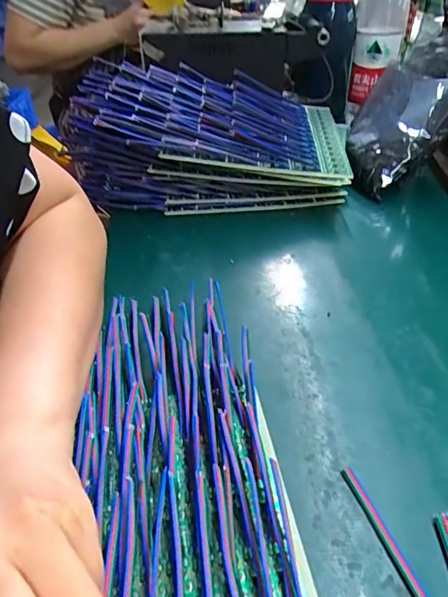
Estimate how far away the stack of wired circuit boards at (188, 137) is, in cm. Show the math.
Edges: (60, 131), (347, 155)
True size: about 31.4 cm
Size in pixels = sqrt((347 - 60)^2 + (155 - 131)^2) = 288 px
Focal length: about 450 px
Distance from the camera = focal length * true size / size in pixels = 450 * 31.4 / 288 = 49.1 cm
